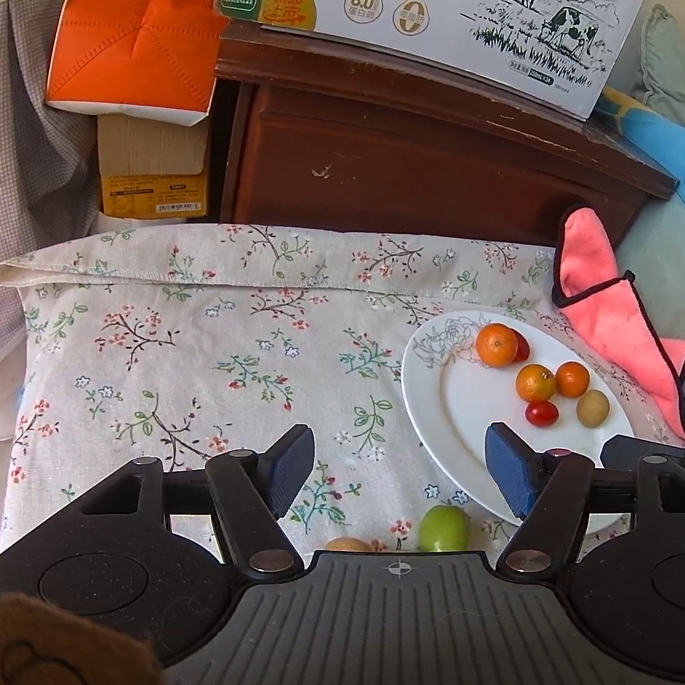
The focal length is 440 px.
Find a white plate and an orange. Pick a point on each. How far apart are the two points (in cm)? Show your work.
White plate: pixel (454, 397), depth ≈ 30.0 cm
Orange: pixel (496, 341), depth ≈ 32.8 cm
Gap in the image plane ≈ 5.2 cm
Depth gap = 32.8 - 30.0 = 2.8 cm
Straight-line distance = √(gap in the image plane² + depth gap²) = √(5.2² + 2.8²) = 5.9 cm
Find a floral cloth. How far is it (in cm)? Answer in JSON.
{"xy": [177, 343], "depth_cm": 25.8}
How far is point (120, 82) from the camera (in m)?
0.278
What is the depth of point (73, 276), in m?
0.251
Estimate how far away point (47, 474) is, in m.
0.165
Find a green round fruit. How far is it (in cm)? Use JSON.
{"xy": [445, 527], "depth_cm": 20.6}
